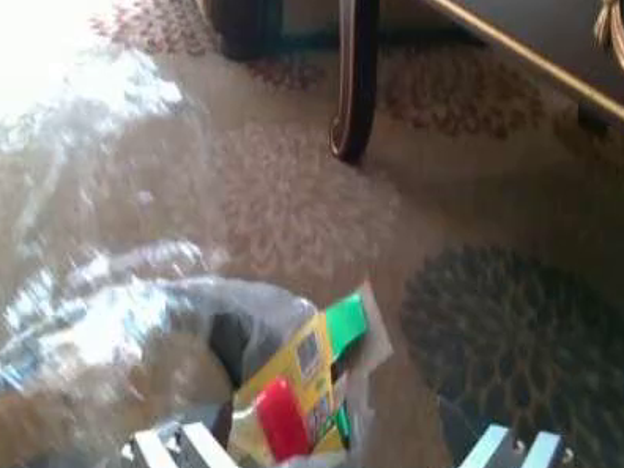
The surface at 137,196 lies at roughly 0.91 m from the camera.
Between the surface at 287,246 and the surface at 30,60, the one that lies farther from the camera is the surface at 30,60.
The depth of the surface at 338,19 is 1.48 m.
